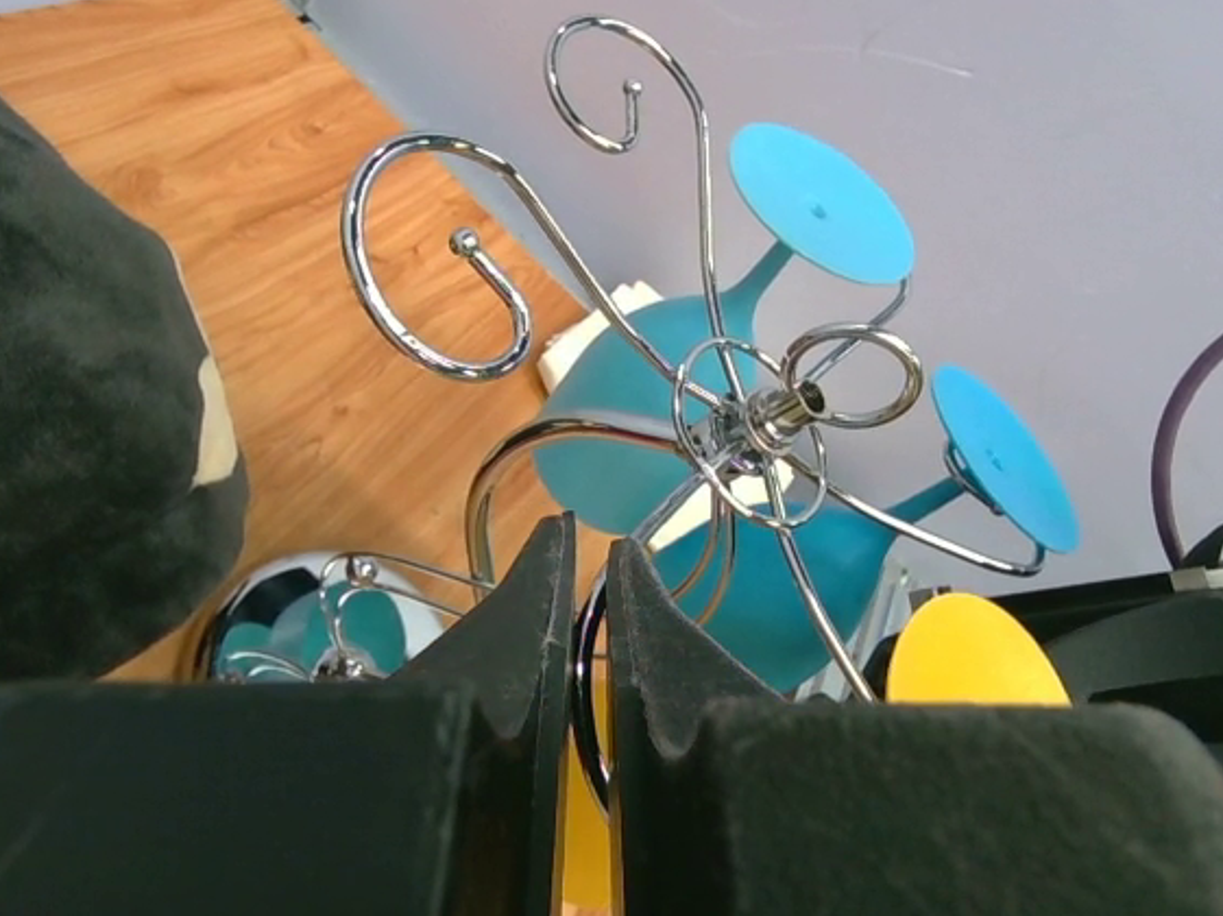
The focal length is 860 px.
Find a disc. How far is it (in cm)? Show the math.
Location: (816, 201)
Opposite edges: (735, 136), (907, 273)
Apparent span = sqrt((907 - 735)^2 + (273 - 136)^2) = 220 px
Real span: about 7.6 cm
Distance from the camera = focal length * real span / apparent span = 860 * 7.6 / 220 = 29.7 cm
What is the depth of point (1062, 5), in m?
0.54
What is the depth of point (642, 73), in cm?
68.4
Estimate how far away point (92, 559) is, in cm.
28.3
